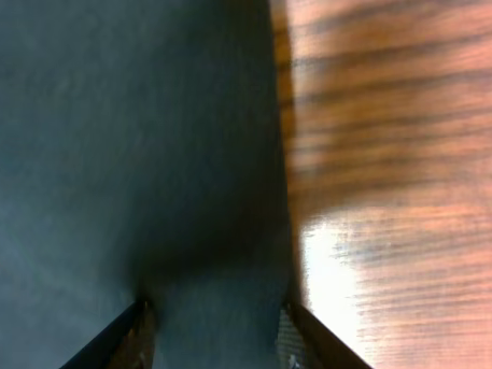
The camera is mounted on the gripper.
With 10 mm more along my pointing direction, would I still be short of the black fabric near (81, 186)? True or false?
true

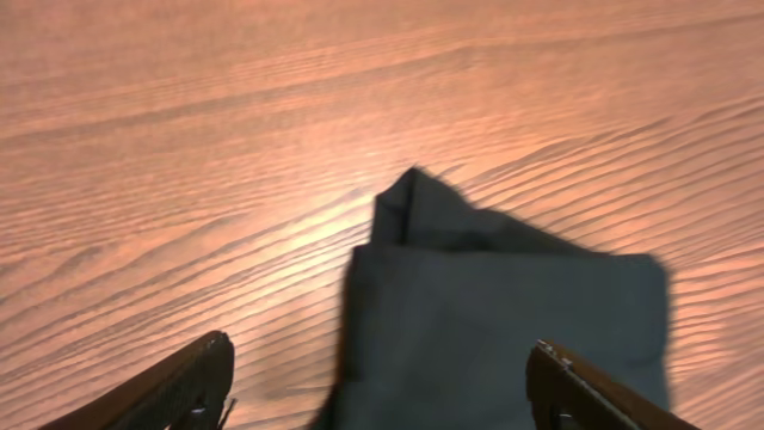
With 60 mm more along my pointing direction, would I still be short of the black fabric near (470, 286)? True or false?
true

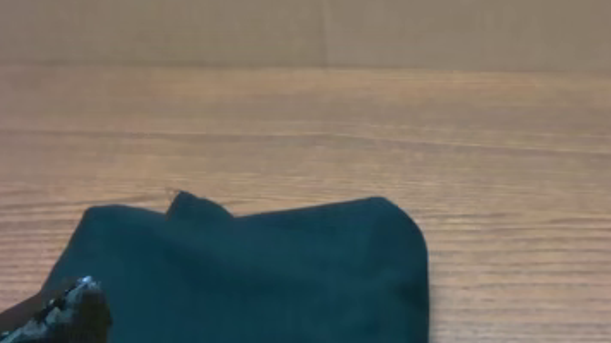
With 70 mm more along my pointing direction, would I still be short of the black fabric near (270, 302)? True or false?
true

